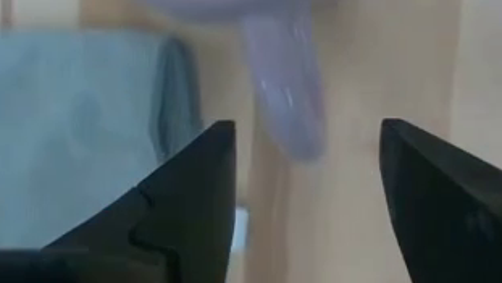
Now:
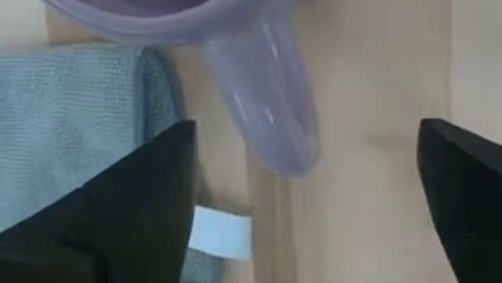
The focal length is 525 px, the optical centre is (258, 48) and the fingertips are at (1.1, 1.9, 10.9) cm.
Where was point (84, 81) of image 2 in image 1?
[109, 64]
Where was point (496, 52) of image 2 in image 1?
[495, 81]
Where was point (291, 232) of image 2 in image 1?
[285, 226]
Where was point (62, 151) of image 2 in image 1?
[81, 129]
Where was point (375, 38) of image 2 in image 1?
[384, 55]
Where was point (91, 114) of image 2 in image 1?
[112, 96]
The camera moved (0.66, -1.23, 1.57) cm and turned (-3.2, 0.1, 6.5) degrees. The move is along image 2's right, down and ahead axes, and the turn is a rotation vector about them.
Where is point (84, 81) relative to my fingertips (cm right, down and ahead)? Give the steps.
Same point in image 1: (109, 64)
Lens distortion: small
Corrected for the turn = (109, 64) rotated by (3.2, -0.1, -6.5) degrees = (109, 52)
Disparity in y = 52 - 81 = -29 px
Pixels from centre = 52 - 48 = 4 px
Depth = (focal length · move down - pixels from centre · move ahead) / disparity = (525 · (-1.23) - 4 · 1.57) / (-29) = (-645.75 - 6.28) / (-29) = -652.03 / (-29) = 22.5 cm
Right of the camera = (x - centre x) · depth / focal length = (84 - 258) · 22.5 / 525 = -7.5 cm
Down from the camera = (y - centre y) · depth / focal length = (81 - 48) · 22.5 / 525 = 1.4 cm
From the fingertips = (right, down, depth) - fingertips = (-7.5, 1.4, 22.5) - (1.1, 1.9, 10.9) = (-8.6, -0.5, 11.6) cm
Between the fingers? no
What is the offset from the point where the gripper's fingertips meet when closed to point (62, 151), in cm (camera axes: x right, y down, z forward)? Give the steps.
Same point in image 1: (81, 129)
Lens distortion: small
Corrected for the turn = (81, 129) rotated by (3.2, -0.1, -6.5) degrees = (90, 119)
Disparity in y = 119 - 151 = -32 px
Pixels from centre = 119 - 48 = 71 px
Depth = (focal length · move down - pixels from centre · move ahead) / disparity = (525 · (-1.23) - 71 · 1.57) / (-32) = (-645.75 - 111.47) / (-32) = -757.22 / (-32) = 23.7 cm
Right of the camera = (x - centre x) · depth / focal length = (62 - 258) · 23.7 / 525 = -8.8 cm
Down from the camera = (y - centre y) · depth / focal length = (151 - 48) · 23.7 / 525 = 4.6 cm
From the fingertips = (right, down, depth) - fingertips = (-8.8, 4.6, 23.7) - (1.1, 1.9, 10.9) = (-9.9, 2.7, 12.8) cm
Between the fingers? no
